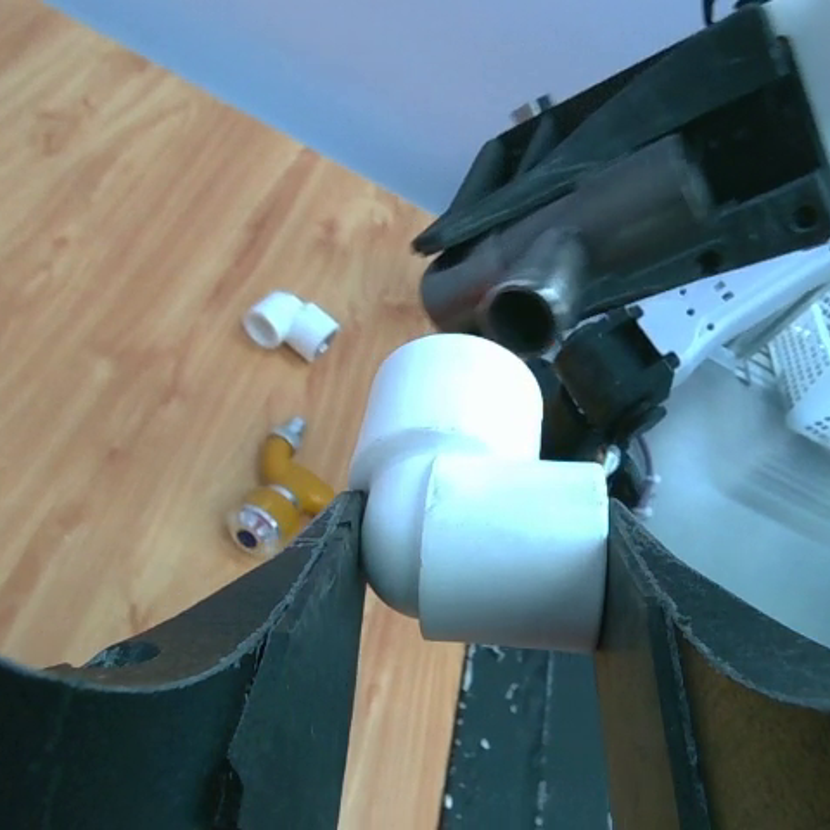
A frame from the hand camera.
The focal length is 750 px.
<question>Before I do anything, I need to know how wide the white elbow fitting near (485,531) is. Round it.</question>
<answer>Approx. 5 centimeters</answer>
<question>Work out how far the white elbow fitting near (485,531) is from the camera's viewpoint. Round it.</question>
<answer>Approx. 12 centimeters</answer>
